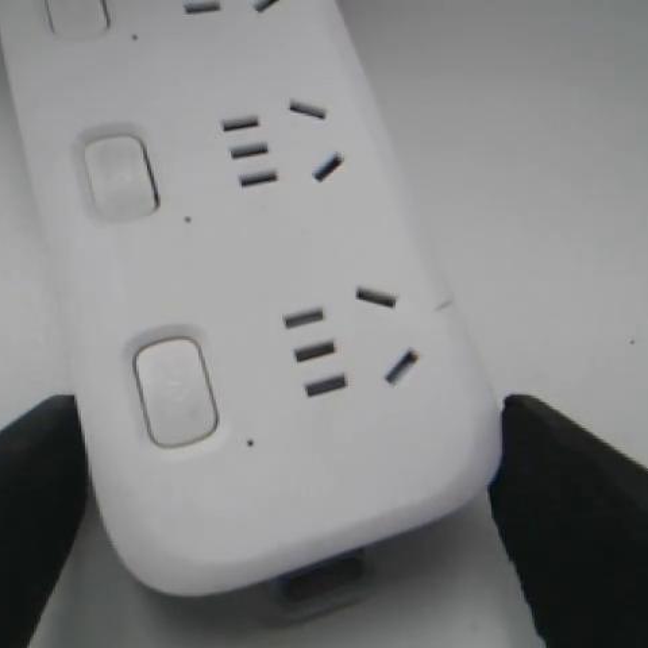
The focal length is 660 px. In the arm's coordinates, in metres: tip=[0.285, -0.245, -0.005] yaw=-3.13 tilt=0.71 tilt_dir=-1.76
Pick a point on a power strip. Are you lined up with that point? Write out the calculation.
Power strip: at (288, 408)
Going straight down, the gripper lands at: (297, 471)
Offset right in the image ≈ -0.006 m
Offset up in the image ≈ 0.007 m
Image right, in the arm's axes = (cos(yaw), sin(yaw)) = (cos(-3.13), sin(-3.13)) = (-1.000, -0.012)
Image up, in the arm's axes = (-sin(yaw), cos(yaw)) = (0.012, -1.000)
Move = offset right × image right + offset up × image up = -0.006 × (-1.000, -0.012) + 0.007 × (0.012, -1.000) = (0.006, -0.007) m
New position = tip + move = (0.285, -0.245) + (0.006, -0.007) = (0.291, -0.252) m
Length of the move = √(0.006² + (-0.007)²) = 0.009 m
Lined up (within 0.02 m)? 0.009 < 0.02, so yes
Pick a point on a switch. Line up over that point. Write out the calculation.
Switch: at (172, 370)
Going straight down, the gripper lands at: (297, 471)
Offset right in the image ≈ -0.024 m
Offset up in the image ≈ 0.012 m
Image right, in the arm's axes = (cos(yaw), sin(yaw)) = (cos(-3.13), sin(-3.13)) = (-1.000, -0.012)
Image up, in the arm's axes = (-sin(yaw), cos(yaw)) = (0.012, -1.000)
Move = offset right × image right + offset up × image up = -0.024 × (-1.000, -0.012) + 0.012 × (0.012, -1.000) = (0.024, -0.012) m
New position = tip + move = (0.285, -0.245) + (0.024, -0.012) = (0.309, -0.257) m
Length of the move = √(0.024² + (-0.012)²) = 0.027 m
Lined up before moving (within 0.02 m)? 0.027 ≥ 0.02, so no
